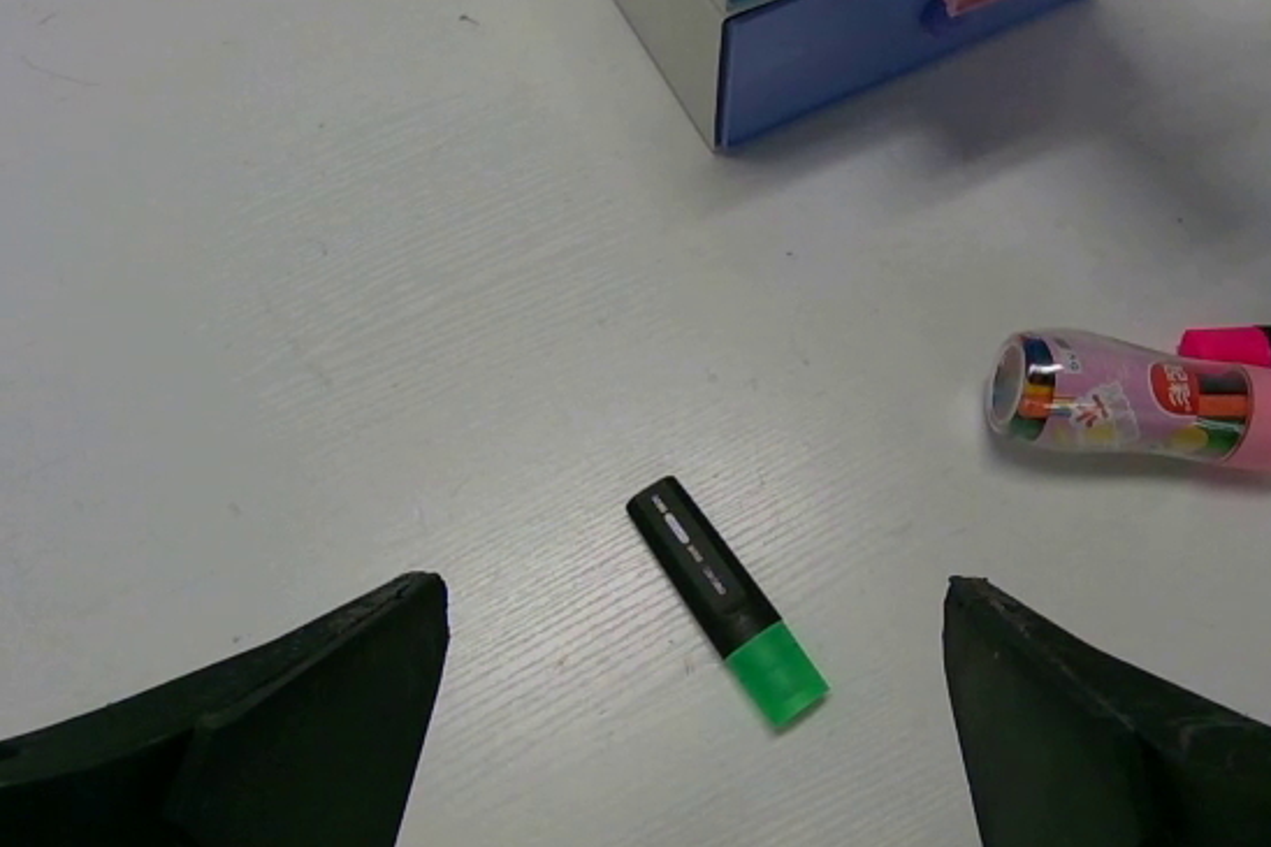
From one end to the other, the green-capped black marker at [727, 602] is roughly 10.4 centimeters.
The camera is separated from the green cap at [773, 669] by 33.8 centimeters.
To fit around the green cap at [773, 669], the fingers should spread 2.6 centimeters.
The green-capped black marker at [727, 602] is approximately 2.6 centimeters in width.
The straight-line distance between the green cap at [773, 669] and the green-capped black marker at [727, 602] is 3.1 centimeters.
